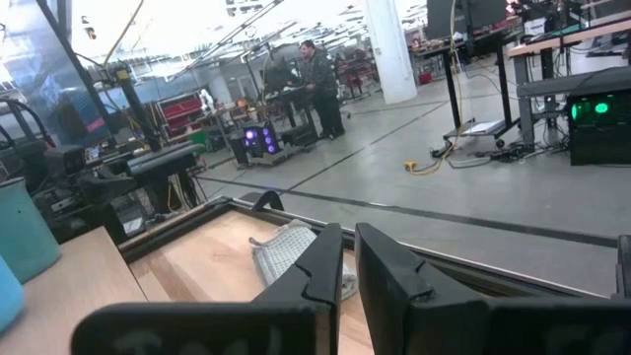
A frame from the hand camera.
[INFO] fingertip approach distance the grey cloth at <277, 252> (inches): 12.3
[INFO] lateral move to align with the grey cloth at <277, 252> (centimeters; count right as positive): -6.9
